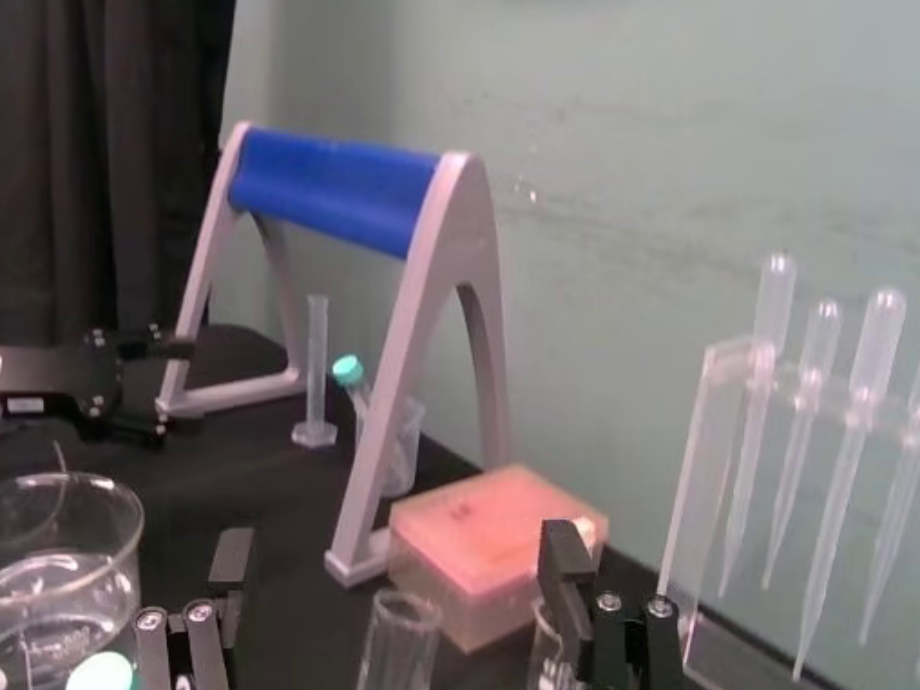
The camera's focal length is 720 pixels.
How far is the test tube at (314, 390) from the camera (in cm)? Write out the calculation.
Actual size ≈ 13.9 cm
Endpoints: (314, 296), (314, 448)
Size in pixels = 448 - 296 = 152 px
Depth = focal length * actual size / size in pixels = 720 * 13.9 / 152 = 65.8 cm
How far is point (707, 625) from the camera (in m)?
0.43
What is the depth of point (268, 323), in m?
1.45
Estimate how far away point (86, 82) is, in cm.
104.8
